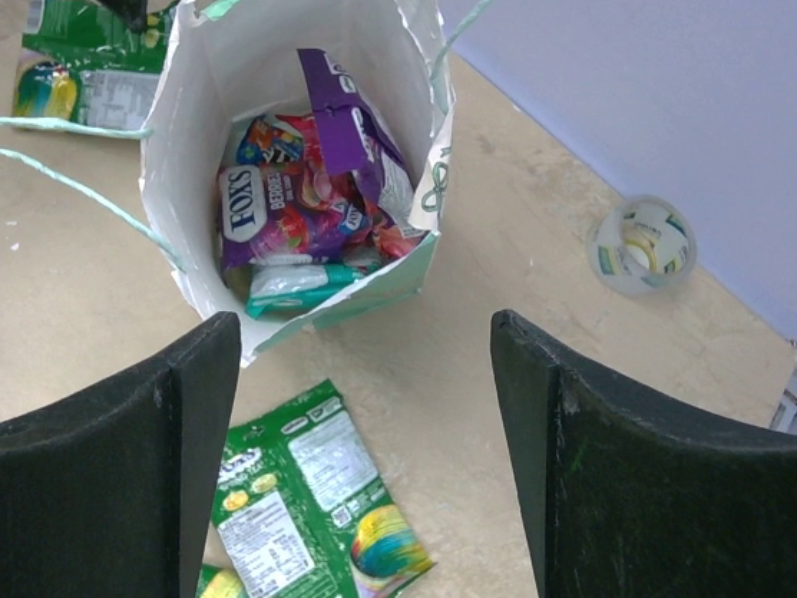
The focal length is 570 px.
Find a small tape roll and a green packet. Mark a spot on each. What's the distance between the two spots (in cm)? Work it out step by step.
Small tape roll: pixel (641, 243), depth ≈ 58.6 cm
Green packet: pixel (318, 499), depth ≈ 41.9 cm
Gap in the image plane ≈ 37.8 cm
Depth gap = 58.6 - 41.9 = 16.7 cm
Total distance = √(gap in the image plane² + depth gap²) = √(37.8² + 16.7²) = 41.3 cm
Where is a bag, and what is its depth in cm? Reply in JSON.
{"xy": [331, 26], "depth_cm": 40.5}
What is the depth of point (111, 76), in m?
0.509
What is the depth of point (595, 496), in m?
0.083
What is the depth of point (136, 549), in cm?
8.4
